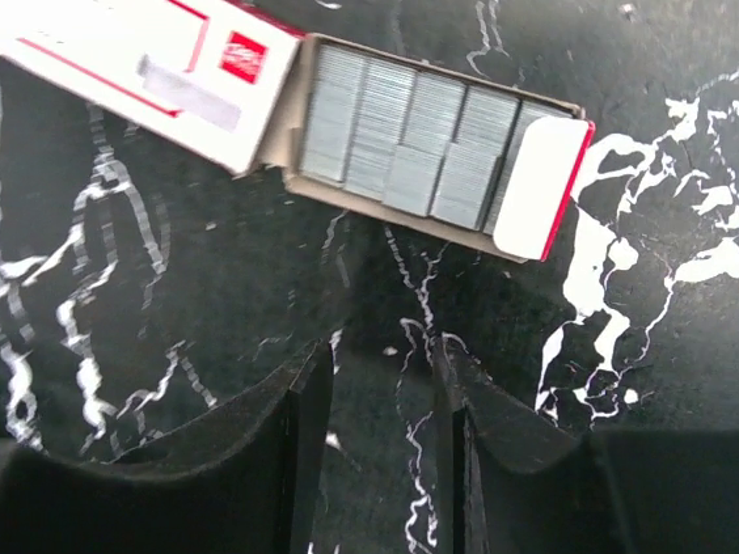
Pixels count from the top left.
<question>Which is closer to the camera if you compare pixel (558, 259) and pixel (459, 369)?</question>
<answer>Pixel (459, 369).</answer>
<question>Which is closer to the camera if you compare pixel (70, 448) and pixel (539, 269)?</question>
<answer>Pixel (539, 269).</answer>
<question>Which is closer to the camera if you compare pixel (233, 288) and pixel (114, 7)?</question>
<answer>Pixel (114, 7).</answer>
<question>Estimate the camera's range to pixel (148, 341).</question>
<answer>8.1 inches.</answer>
<question>What distance is there between pixel (233, 288) and pixel (539, 269)?</question>
<answer>3.8 inches.</answer>
